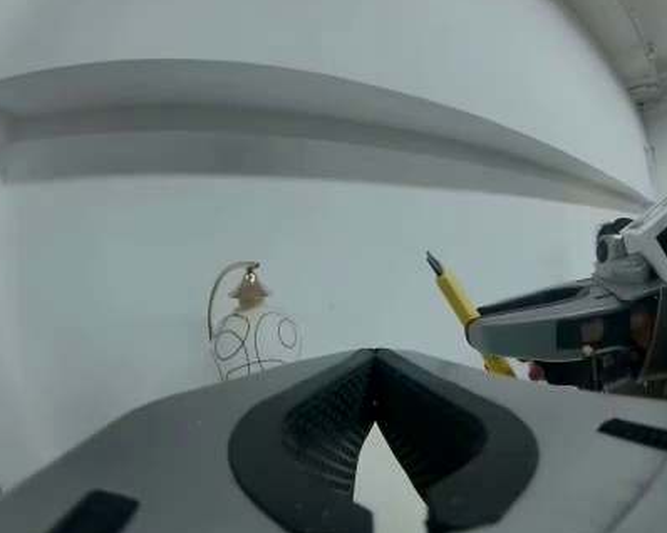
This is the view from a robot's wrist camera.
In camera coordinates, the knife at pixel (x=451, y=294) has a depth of 180 mm.
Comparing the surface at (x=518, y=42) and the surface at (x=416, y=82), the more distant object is the surface at (x=518, y=42).
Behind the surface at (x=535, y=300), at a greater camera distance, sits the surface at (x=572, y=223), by 736 mm.
